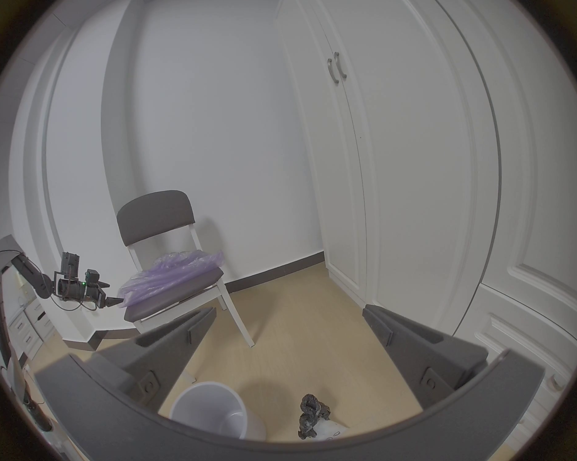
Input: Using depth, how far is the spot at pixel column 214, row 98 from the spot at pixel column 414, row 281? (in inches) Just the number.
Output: 53.2
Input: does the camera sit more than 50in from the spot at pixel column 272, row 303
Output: nope
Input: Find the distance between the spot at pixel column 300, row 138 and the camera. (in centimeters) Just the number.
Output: 98.9
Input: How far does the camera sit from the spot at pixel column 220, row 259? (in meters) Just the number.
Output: 0.574
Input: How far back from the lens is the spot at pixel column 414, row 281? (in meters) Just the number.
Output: 0.385
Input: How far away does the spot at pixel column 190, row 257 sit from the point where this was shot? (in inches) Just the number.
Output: 23.1
